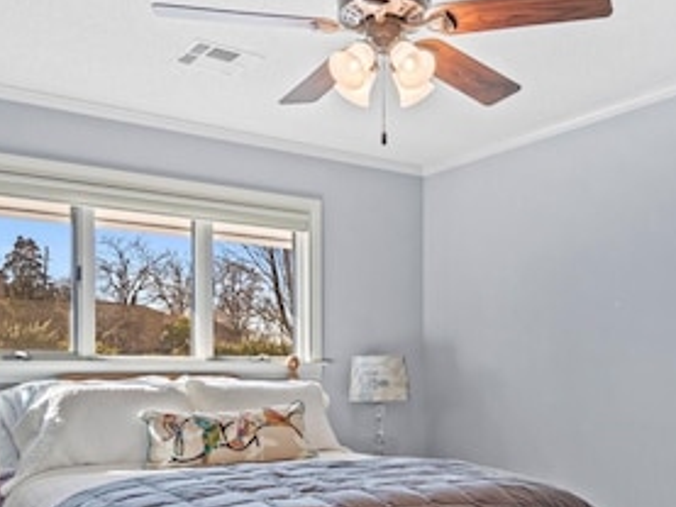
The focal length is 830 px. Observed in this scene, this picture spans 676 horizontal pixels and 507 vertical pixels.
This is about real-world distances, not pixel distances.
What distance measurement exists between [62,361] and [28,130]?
107cm

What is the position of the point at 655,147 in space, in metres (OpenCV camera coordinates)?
(1.45, -0.47, 3.76)

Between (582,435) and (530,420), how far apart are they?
36 centimetres

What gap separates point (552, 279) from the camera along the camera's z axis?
4203mm

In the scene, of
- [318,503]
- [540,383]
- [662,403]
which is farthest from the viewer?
[540,383]

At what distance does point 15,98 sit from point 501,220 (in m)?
2.48

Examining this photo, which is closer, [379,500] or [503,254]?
[379,500]

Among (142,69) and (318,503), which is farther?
(142,69)

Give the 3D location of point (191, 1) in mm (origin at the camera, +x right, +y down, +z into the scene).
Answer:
(-491, -846, 3030)

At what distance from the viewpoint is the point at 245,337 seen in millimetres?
4573

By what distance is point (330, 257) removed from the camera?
4817 mm

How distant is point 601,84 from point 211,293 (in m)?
2.21

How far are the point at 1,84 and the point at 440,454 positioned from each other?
9.87 ft

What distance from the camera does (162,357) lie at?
13.9 feet

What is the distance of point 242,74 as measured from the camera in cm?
369

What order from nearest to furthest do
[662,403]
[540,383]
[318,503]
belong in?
1. [318,503]
2. [662,403]
3. [540,383]

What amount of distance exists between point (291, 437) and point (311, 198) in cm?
171

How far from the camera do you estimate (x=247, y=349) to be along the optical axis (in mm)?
4567

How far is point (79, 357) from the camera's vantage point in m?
4.01

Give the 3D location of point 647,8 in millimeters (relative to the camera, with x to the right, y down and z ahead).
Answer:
(1096, -848, 2972)

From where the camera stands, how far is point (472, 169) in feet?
16.0

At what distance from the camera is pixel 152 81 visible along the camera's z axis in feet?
12.5

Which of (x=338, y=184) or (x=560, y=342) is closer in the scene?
(x=560, y=342)
